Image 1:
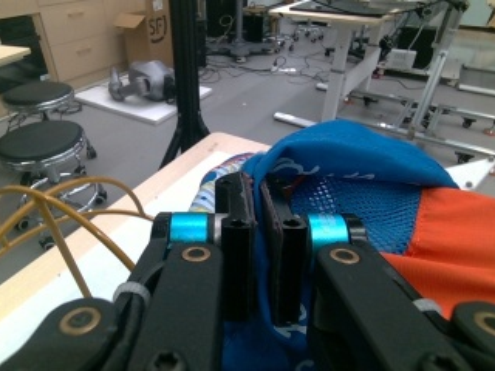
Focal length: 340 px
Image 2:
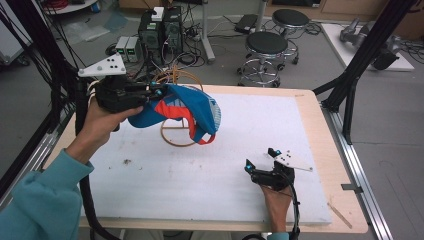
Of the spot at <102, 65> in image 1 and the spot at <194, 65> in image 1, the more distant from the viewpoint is the spot at <102, 65> in image 1.
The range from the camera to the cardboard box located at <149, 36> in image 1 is 9 feet.
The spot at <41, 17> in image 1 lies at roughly 7 feet from the camera.
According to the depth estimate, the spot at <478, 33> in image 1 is 10 feet from the camera.
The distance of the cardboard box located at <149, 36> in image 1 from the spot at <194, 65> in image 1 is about 5 feet.
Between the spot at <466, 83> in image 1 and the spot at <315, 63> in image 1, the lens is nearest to the spot at <466, 83> in image 1.
